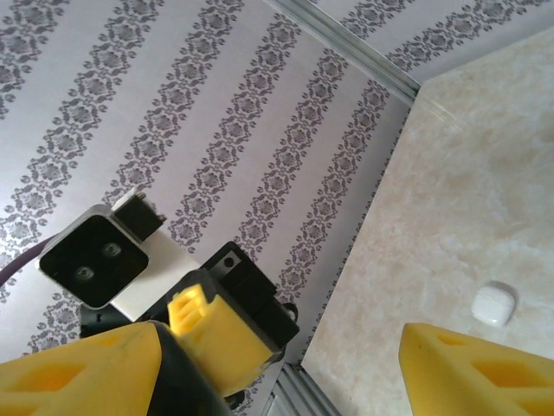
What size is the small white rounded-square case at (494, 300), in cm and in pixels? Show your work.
Real size ≈ 4.6 cm
Edges: (484, 322), (501, 288)
Size in the image = sqrt((501 - 484)^2 + (322 - 288)^2) = 38 px
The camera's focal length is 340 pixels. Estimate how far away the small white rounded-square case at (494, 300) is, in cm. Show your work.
Depth = focal length * real size / size in the image = 340 * 4.6 / 38 = 41.2 cm
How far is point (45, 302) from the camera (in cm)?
63.3
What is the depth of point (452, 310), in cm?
47.0
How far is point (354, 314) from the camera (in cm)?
65.4
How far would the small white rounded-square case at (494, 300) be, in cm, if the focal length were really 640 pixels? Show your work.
Depth = focal length * real size / size in the image = 640 * 4.6 / 38 = 77.5 cm
